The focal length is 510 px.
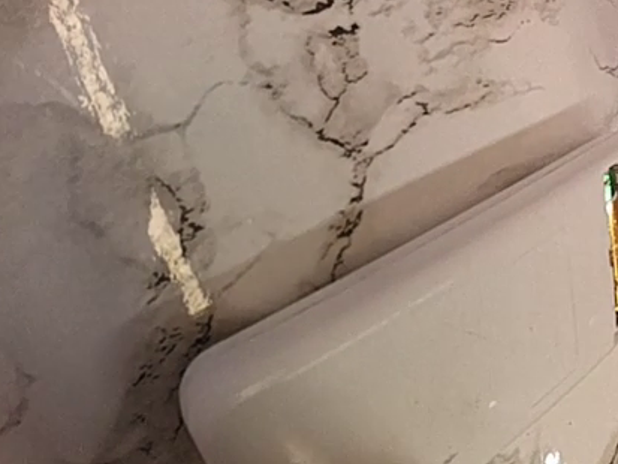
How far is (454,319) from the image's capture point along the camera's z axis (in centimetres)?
8.6

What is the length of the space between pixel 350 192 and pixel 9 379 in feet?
0.243

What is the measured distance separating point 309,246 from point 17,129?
58 millimetres

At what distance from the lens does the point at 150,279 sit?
8.6cm

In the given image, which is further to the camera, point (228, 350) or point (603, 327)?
point (603, 327)

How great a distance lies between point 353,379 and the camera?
3.11 inches

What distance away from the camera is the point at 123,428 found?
8.5cm

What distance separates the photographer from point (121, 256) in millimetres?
84

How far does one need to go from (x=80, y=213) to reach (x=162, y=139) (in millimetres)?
19

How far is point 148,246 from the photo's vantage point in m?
0.086

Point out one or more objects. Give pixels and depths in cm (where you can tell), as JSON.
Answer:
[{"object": "white remote control", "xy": [430, 345], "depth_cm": 8.5}, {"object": "golden-orange battery", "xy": [615, 255]}]

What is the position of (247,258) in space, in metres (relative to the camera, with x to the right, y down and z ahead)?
(-0.011, 0.005, 0.093)

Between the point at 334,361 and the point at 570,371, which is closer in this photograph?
the point at 334,361

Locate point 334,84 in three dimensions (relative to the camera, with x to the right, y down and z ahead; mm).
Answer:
(5, -29, 97)

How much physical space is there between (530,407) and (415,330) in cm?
4.1

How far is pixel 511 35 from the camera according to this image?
0.377ft

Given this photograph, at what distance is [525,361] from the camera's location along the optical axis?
96mm
